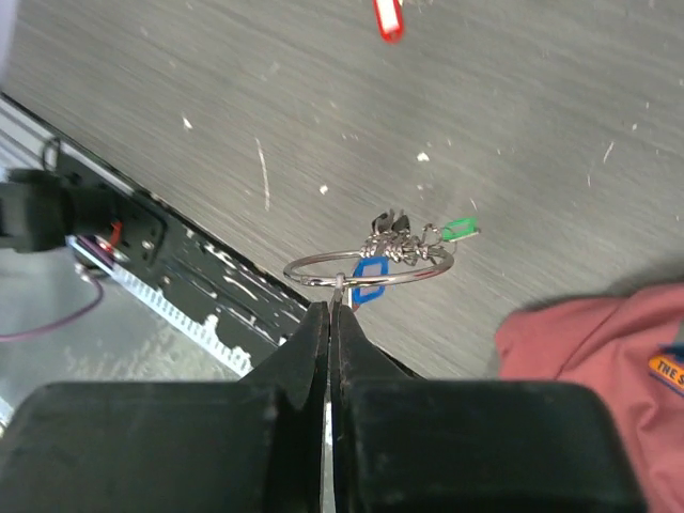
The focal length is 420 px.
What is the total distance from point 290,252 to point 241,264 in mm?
68

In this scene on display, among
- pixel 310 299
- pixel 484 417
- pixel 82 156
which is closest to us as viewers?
pixel 484 417

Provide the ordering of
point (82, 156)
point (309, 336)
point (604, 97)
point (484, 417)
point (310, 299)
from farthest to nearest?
point (82, 156) → point (310, 299) → point (604, 97) → point (309, 336) → point (484, 417)

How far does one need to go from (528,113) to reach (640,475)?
306 millimetres

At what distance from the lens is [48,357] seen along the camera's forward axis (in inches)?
25.51

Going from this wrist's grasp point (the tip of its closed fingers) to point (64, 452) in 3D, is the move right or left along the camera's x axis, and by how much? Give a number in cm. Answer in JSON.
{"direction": "left", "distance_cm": 1.8}

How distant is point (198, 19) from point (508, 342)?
46.9cm

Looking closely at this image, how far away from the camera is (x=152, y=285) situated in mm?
546

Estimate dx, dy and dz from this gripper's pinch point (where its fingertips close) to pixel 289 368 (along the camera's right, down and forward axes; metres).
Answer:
(-0.008, 0.004, -0.063)

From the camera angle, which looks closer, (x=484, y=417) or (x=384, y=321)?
(x=484, y=417)

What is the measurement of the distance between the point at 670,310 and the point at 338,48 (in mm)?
365

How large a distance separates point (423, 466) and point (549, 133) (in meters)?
0.39

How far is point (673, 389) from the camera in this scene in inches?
12.05

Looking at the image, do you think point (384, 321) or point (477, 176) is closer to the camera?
point (477, 176)

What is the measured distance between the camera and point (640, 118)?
1.097ft

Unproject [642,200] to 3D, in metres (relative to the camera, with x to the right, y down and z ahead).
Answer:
(0.253, -0.050, 0.342)

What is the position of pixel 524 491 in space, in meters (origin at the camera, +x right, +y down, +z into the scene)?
(0.013, 0.016, 0.029)

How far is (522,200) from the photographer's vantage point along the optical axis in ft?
1.23

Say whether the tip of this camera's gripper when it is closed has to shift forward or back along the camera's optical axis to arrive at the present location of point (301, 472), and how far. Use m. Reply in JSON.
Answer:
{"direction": "back", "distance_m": 0.090}

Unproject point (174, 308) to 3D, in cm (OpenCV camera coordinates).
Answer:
(-20.8, 6.0, 53.8)

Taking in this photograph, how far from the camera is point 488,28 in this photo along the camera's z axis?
1.191ft

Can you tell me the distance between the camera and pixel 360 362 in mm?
90

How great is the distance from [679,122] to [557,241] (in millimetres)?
125

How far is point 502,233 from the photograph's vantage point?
0.39m

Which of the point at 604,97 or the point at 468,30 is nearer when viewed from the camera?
the point at 604,97

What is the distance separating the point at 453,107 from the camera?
15.08 inches

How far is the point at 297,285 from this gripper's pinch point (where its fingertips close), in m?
0.32
